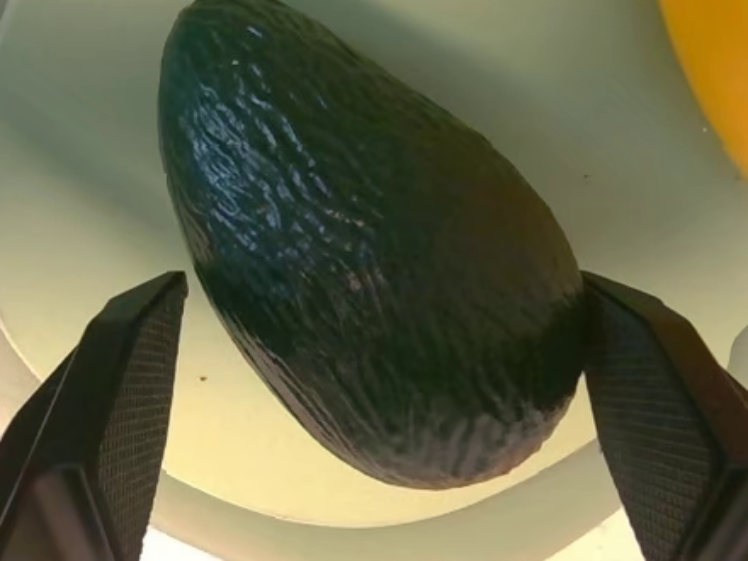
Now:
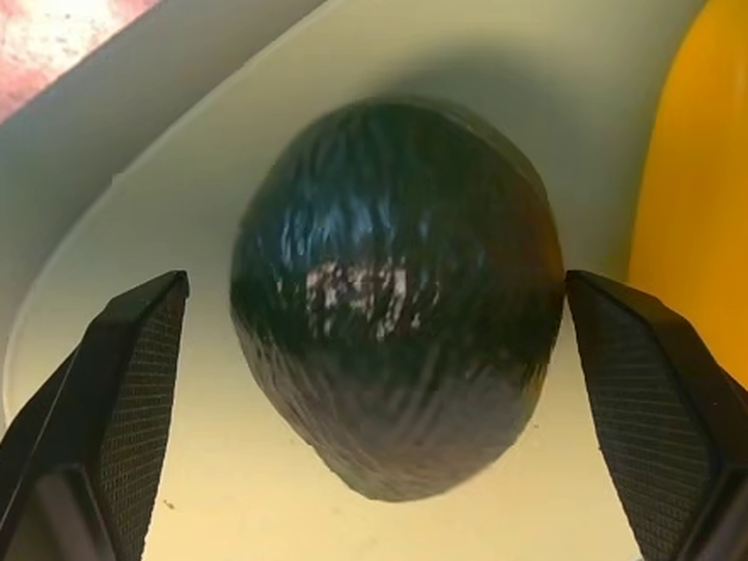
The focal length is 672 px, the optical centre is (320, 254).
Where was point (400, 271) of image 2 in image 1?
moved
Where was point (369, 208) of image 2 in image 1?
moved
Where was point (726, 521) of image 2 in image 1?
on the gripper
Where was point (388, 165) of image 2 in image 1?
moved
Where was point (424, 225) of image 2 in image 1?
moved
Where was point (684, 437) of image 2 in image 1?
on the gripper
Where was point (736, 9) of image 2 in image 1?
out of view
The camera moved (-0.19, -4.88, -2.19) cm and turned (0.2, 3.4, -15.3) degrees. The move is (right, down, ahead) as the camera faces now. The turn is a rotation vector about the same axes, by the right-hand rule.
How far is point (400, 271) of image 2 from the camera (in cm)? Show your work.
Match in image 1: it moved, so can't triangulate
Depth by eye ≈ 9.8 cm
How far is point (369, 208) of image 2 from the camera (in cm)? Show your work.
Match in image 1: it moved, so can't triangulate
Depth by eye ≈ 9.8 cm
